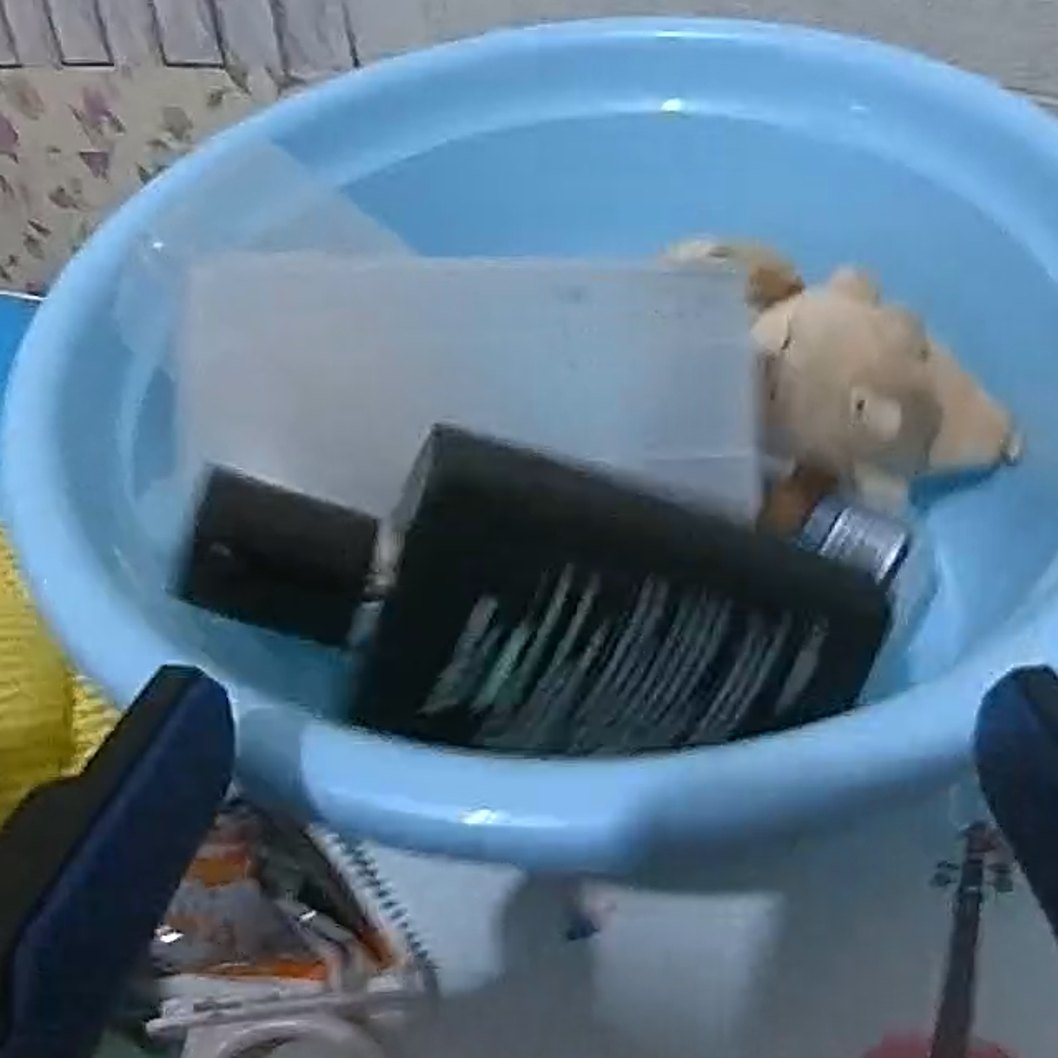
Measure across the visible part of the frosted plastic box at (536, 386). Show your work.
Actual size ~ 11.5 cm
Edges: (176, 386), (757, 386)
Apparent size = 757 - 176 = 581 px
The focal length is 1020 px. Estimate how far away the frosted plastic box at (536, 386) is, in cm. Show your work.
Distance from the camera = focal length * actual size / apparent size = 1020 * 11.5 / 581 = 20.2 cm
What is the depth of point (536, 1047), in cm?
16.8
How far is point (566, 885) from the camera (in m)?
0.195
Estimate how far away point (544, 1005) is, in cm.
17.4
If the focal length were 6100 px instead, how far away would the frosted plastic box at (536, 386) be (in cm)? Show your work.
Distance from the camera = focal length * actual size / apparent size = 6100 * 11.5 / 581 = 120.7 cm
